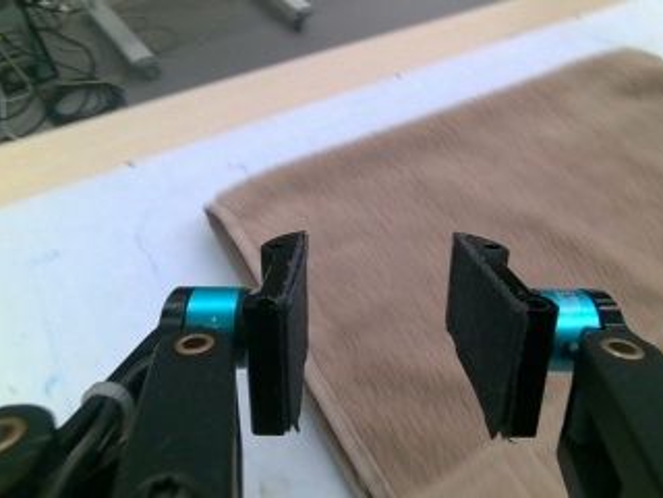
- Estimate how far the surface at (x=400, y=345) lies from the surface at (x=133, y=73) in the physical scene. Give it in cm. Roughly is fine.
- 144 centimeters
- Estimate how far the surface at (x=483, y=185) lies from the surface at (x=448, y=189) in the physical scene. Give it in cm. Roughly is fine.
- 2 centimeters
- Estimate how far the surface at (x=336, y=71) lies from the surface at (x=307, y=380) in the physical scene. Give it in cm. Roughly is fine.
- 25 centimeters
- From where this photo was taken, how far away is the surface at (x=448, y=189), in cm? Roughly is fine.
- 27 centimeters
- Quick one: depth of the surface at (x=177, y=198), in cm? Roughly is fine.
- 25 centimeters
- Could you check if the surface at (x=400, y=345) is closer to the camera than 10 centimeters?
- no
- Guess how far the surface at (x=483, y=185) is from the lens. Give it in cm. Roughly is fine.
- 27 centimeters
